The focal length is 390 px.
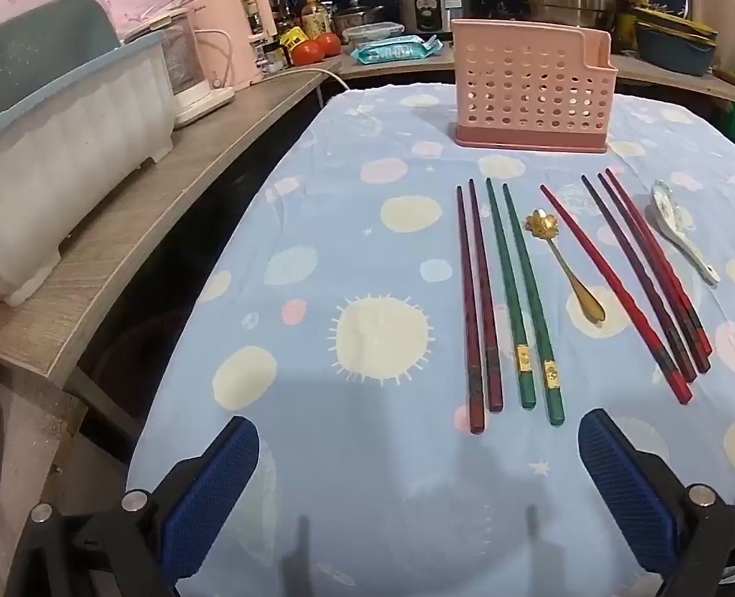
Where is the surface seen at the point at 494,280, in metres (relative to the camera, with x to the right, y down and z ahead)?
(0.089, -0.013, 0.265)

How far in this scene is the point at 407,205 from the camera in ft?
1.133

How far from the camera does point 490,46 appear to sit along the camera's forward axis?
328 mm

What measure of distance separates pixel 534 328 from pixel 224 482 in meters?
0.200

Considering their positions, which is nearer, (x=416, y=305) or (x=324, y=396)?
(x=324, y=396)

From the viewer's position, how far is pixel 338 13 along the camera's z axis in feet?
3.436

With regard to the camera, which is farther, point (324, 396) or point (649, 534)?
point (324, 396)

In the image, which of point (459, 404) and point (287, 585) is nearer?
point (287, 585)

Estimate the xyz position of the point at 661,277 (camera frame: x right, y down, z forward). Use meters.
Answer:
(0.218, -0.017, 0.232)

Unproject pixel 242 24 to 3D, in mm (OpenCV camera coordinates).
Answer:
(-282, -567, 644)

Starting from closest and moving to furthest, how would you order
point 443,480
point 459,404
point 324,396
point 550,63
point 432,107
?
point 443,480
point 459,404
point 324,396
point 550,63
point 432,107

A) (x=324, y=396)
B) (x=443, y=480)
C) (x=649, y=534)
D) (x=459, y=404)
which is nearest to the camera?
(x=649, y=534)

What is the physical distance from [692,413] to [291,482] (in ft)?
0.759

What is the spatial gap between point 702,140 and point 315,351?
23.92 inches

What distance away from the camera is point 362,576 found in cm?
15.1

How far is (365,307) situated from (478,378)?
0.093 meters

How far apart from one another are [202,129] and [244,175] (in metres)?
0.106

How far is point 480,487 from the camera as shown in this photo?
0.170 meters

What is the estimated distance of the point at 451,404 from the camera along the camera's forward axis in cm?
20.6

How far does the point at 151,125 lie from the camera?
0.427m

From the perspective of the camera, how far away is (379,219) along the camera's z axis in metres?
0.336

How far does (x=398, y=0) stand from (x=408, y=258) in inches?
39.33

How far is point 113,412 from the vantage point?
32.5 cm
